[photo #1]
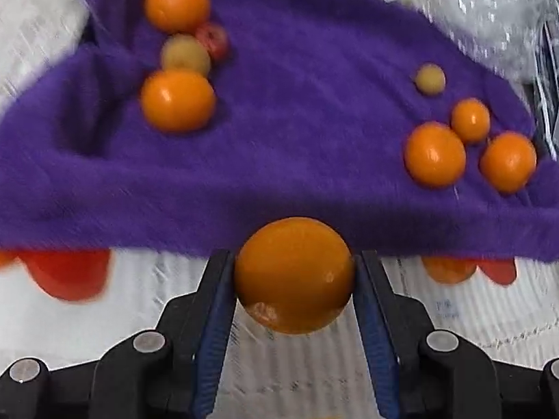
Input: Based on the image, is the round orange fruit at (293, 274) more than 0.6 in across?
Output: yes
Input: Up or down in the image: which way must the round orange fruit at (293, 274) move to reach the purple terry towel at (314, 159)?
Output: up
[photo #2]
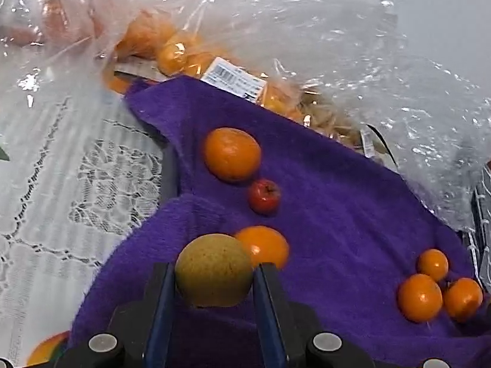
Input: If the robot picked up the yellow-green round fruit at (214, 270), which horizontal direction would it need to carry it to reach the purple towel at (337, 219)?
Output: right
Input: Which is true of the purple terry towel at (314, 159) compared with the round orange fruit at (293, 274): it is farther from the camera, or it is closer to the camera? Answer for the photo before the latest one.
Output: farther
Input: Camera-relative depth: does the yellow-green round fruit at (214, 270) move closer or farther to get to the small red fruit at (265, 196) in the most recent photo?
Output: farther
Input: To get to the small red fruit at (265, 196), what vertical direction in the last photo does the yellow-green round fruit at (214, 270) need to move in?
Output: up
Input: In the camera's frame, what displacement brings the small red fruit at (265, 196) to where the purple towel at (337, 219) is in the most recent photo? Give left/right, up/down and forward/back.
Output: 2.8 in right, 0.9 in down, 2.3 in forward
